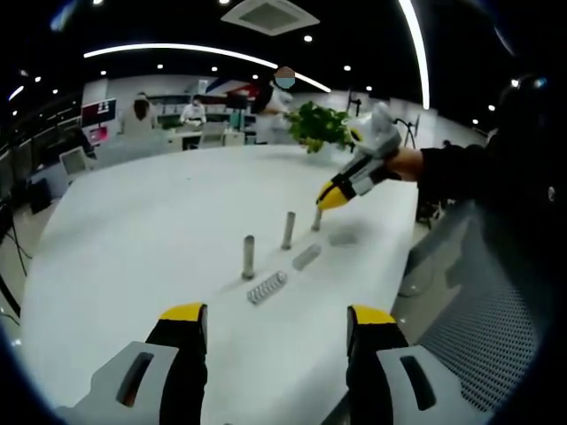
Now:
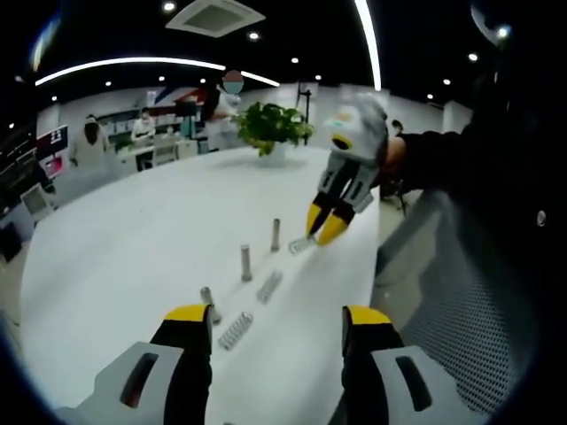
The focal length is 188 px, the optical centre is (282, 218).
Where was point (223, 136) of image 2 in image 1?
[273, 132]
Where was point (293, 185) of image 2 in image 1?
hidden
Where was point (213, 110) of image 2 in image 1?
[265, 105]
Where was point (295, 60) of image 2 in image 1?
[347, 68]
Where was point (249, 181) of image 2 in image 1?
[295, 173]
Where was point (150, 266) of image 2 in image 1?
[189, 224]
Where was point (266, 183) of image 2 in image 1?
[311, 177]
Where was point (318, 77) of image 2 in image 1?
[369, 88]
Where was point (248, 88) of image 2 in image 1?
[300, 89]
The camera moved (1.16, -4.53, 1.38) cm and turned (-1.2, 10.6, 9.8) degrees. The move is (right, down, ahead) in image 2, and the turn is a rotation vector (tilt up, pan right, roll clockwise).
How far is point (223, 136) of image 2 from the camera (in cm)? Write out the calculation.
Match in image 1: (273, 132)
Lens distortion: too large to triangulate
Estimated depth ≈ 142.7 cm
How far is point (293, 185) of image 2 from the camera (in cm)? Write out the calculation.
Match in image 1: hidden, so can't triangulate
Estimated depth ≈ 66.9 cm
